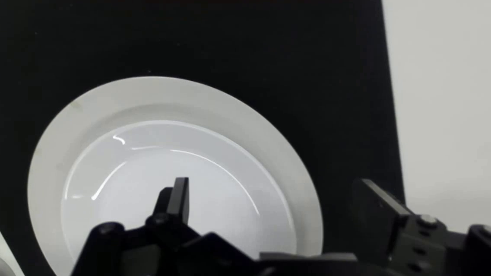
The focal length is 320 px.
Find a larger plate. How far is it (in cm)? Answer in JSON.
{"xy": [145, 93], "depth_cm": 21.3}
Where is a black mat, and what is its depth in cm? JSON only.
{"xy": [206, 35], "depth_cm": 21.5}
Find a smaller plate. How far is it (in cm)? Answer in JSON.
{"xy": [215, 169], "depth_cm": 23.8}
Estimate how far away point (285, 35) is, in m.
0.209
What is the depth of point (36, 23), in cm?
22.8
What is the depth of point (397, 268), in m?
0.088
